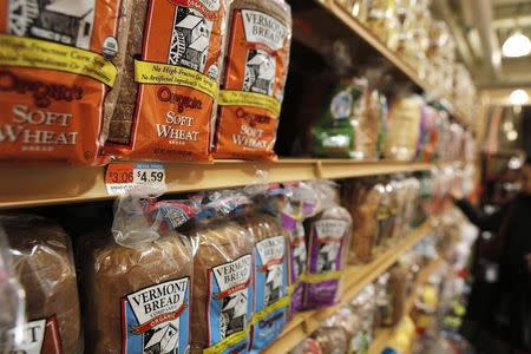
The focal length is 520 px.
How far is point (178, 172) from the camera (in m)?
0.450
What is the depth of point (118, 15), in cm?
37.5
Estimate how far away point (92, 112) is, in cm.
36.3
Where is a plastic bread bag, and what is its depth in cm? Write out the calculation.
Position in the image: (326, 247)
Edge pixels: (320, 306), (332, 182)
Apparent size = √((332 − 320)² + (306 − 182)²) = 125 px
Actual size ≈ 17.8 cm
Distance = focal length × actual size ÷ apparent size = 520 × 17.8 ÷ 125 = 74.0 cm
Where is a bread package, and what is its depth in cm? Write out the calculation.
Position in the image: (268, 277)
Edge pixels: (267, 214), (269, 343)
Apparent size = √((269 − 267)² + (343 − 214)²) = 129 px
Actual size ≈ 15.1 cm
Distance = focal length × actual size ÷ apparent size = 520 × 15.1 ÷ 129 = 60.9 cm
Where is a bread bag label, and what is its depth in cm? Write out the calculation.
Position in the image: (253, 85)
Edge pixels: (242, 157), (262, 12)
Apparent size = √((262 − 242)² + (157 − 12)²) = 146 px
Actual size ≈ 14.4 cm
Distance = focal length × actual size ÷ apparent size = 520 × 14.4 ÷ 146 = 51.3 cm
